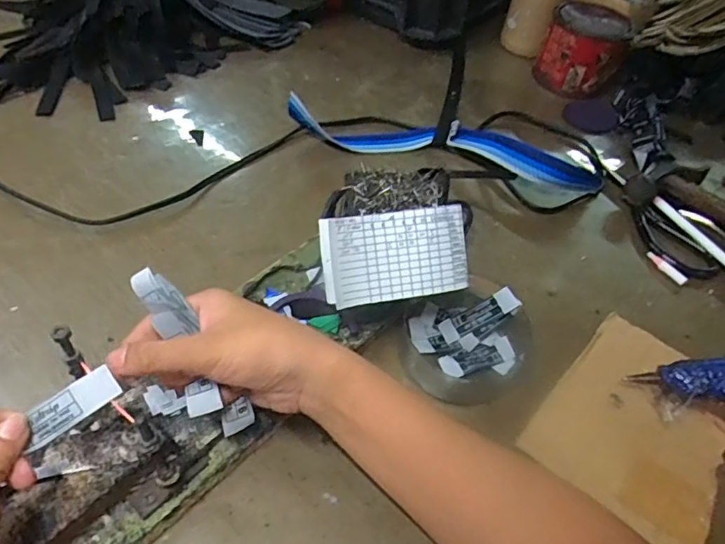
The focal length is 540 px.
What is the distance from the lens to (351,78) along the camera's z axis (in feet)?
2.338

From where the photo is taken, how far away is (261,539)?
341 millimetres

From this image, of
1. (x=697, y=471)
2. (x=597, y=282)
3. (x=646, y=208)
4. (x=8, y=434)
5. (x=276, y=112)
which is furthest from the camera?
(x=276, y=112)

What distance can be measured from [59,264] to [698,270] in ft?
1.939

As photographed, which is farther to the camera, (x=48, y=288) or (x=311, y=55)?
(x=311, y=55)

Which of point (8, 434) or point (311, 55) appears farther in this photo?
point (311, 55)

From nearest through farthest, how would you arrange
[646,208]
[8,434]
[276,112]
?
[8,434] < [646,208] < [276,112]

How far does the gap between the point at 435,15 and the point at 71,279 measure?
23.09 inches

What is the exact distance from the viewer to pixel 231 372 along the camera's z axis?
0.953 ft

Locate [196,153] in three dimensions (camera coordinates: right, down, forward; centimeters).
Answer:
(-17.8, -12.7, 58.4)

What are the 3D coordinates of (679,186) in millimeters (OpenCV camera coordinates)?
(341, -93, 586)

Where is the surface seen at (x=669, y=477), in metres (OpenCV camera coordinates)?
(0.219, 0.146, 0.387)

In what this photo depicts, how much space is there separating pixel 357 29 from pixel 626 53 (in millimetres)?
377

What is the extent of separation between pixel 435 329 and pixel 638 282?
0.213m

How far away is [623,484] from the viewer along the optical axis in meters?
0.381

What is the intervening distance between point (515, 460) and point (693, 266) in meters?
0.348

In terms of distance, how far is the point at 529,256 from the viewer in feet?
1.738

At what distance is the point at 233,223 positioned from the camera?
520 mm

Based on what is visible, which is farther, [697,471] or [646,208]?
[646,208]

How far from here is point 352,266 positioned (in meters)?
0.368

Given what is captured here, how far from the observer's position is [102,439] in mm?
327

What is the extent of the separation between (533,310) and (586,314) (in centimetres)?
4.8

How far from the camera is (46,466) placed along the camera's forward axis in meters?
0.314
